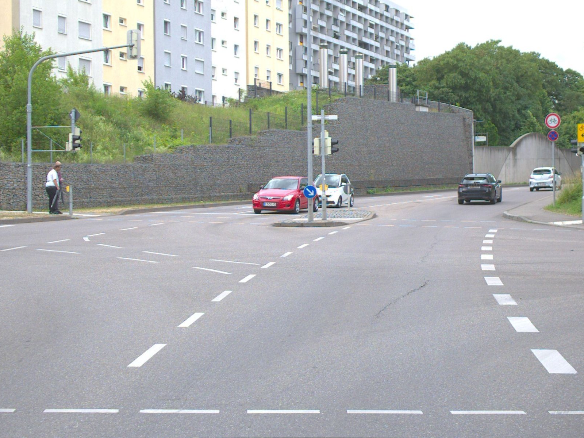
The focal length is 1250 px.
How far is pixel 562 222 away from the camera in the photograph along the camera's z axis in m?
41.9

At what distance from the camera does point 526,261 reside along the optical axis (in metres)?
25.0

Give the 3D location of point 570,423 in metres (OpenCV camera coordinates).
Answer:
(1.89, 1.38, 8.50)

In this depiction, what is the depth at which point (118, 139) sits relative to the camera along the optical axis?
57.3 metres

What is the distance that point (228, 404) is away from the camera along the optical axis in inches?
360

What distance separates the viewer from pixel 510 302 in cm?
1721

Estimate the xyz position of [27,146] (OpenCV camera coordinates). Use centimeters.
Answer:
(-1039, -284, 4921)

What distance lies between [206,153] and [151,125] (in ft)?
11.5

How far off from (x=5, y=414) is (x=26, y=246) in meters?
19.9

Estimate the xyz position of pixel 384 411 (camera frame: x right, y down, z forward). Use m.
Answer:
(0.65, 1.35, 8.83)

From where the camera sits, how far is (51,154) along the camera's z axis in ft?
170

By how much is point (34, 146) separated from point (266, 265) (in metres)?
28.1

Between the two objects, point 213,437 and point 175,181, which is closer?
point 213,437

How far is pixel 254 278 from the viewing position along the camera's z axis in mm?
20827

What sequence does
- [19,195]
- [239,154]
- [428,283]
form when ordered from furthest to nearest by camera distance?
1. [239,154]
2. [19,195]
3. [428,283]

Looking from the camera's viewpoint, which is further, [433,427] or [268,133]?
[268,133]

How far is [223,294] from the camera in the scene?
17938mm

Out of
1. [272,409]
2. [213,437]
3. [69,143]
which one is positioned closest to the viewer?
[213,437]

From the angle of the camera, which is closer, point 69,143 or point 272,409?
point 272,409

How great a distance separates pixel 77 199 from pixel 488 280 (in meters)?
30.4

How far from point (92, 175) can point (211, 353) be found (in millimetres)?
39282

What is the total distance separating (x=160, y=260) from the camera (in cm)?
2423

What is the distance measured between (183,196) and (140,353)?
45450mm
